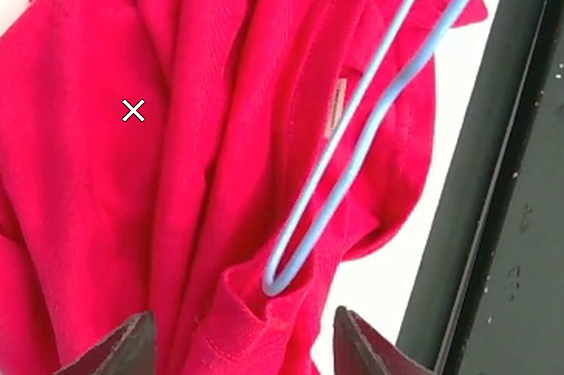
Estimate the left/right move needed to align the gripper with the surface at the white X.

To line the gripper up with the surface at the white X, it needs to move 4.1cm left.

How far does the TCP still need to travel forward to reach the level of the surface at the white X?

Depth-wise, along the approach, the surface at the white X lies in front of the fingers by 10.2cm.

